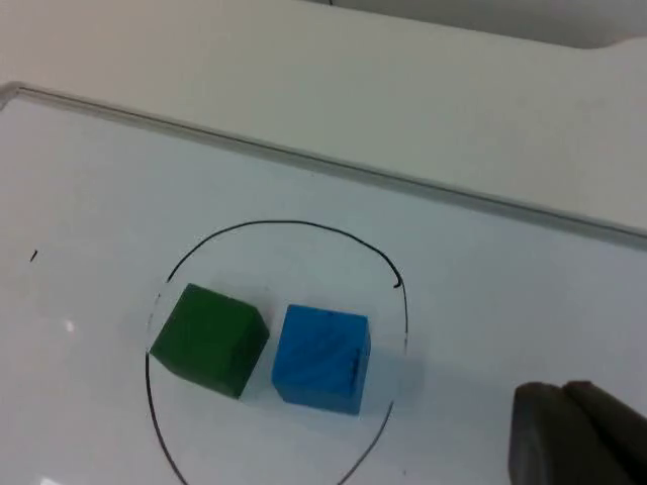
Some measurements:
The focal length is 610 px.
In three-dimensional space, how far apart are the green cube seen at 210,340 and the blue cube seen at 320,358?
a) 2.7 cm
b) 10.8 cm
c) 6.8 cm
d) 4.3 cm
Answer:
c
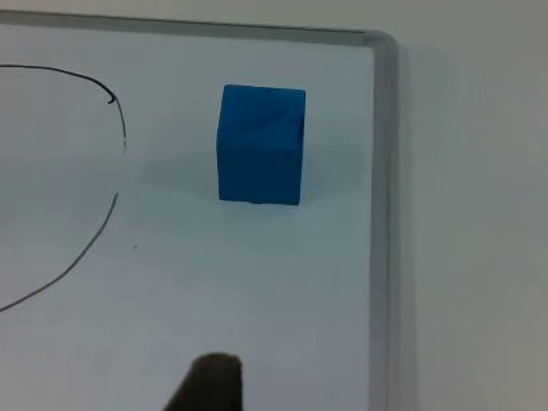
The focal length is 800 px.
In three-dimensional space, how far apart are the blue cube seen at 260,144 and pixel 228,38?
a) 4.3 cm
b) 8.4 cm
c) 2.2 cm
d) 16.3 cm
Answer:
d
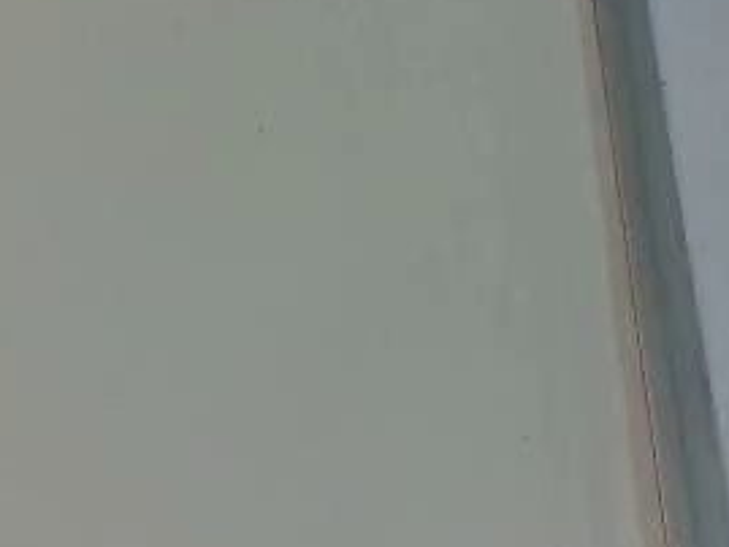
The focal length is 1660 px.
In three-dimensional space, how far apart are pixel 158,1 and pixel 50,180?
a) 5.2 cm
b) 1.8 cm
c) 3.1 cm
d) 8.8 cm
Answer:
d
